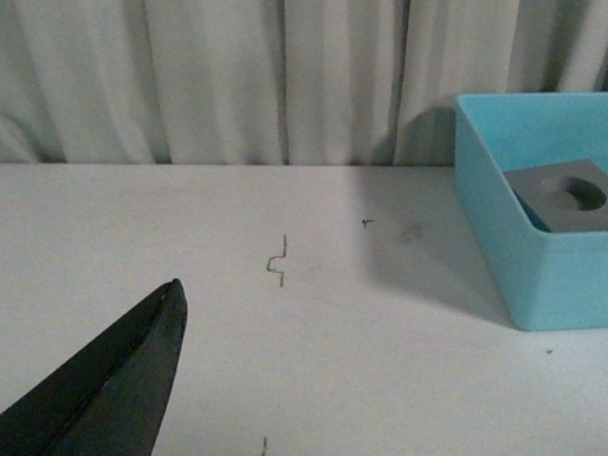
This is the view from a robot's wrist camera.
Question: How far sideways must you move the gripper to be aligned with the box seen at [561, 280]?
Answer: 14.6 cm right, more or less.

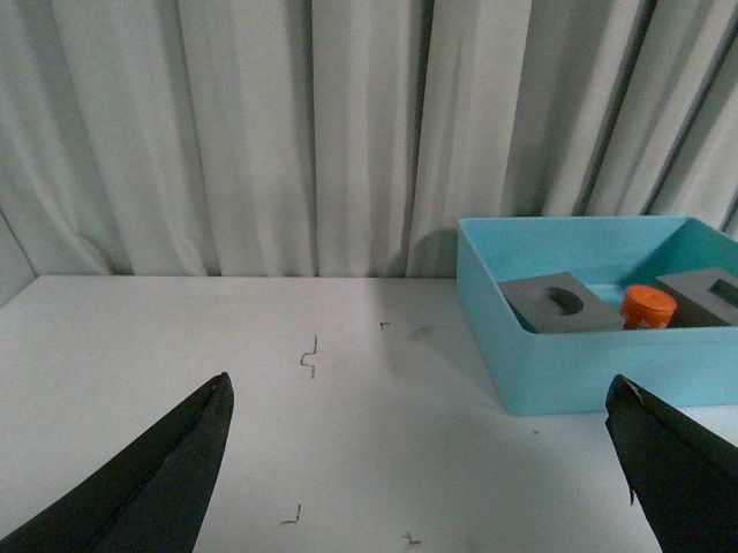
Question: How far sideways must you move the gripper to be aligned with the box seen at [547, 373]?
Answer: 14.8 cm right, more or less.

